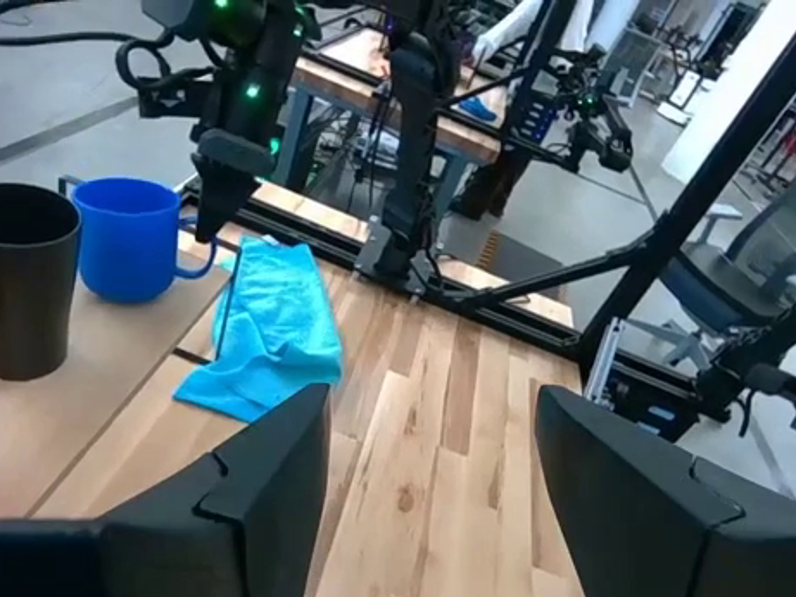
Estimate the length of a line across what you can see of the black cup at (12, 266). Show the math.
True size ≈ 14.3 cm
Endpoints: (12, 183), (12, 380)
Size in pixels = 380 − 183 = 197 px
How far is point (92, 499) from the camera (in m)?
0.517
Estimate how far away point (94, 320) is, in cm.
48.7
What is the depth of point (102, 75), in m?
3.476
